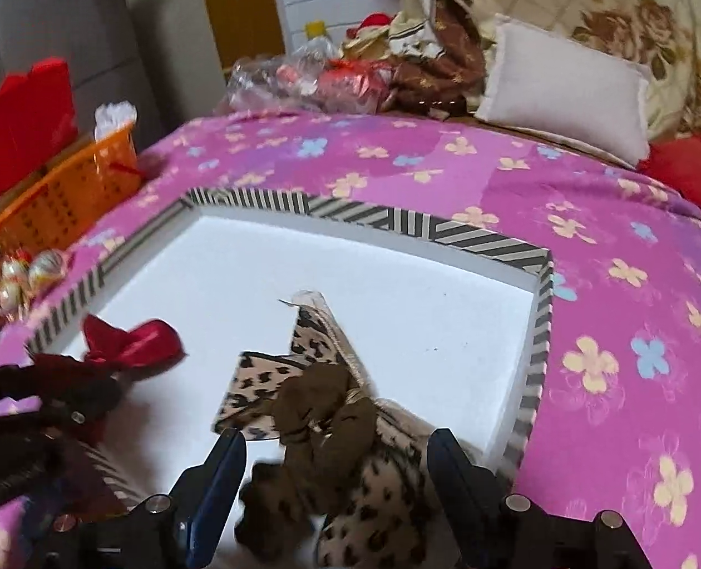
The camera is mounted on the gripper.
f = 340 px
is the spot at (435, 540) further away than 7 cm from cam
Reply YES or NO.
YES
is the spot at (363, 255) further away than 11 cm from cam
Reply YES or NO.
YES
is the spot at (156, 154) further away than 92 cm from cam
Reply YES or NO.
NO
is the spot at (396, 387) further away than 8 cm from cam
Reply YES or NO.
YES
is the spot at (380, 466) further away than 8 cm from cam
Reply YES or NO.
YES
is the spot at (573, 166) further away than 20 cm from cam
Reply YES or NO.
YES
